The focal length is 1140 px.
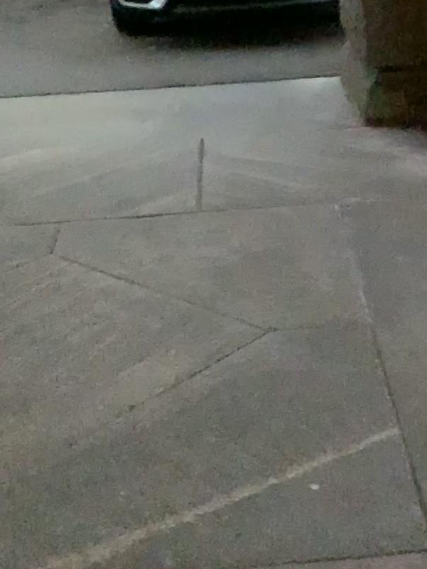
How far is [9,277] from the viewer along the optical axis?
3648 mm

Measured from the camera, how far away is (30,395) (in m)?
2.96

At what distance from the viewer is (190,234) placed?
386 cm

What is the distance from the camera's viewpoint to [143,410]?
9.33 ft

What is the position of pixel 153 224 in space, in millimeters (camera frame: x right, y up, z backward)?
(-207, 209, -3963)

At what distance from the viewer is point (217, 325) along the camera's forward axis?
10.6 feet

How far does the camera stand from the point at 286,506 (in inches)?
96.1

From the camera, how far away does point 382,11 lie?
4.76 m

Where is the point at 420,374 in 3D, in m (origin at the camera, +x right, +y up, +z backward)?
(0.53, -0.23, -2.90)

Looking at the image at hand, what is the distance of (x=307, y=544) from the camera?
2325 millimetres

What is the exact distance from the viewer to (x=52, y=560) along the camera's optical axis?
235 cm
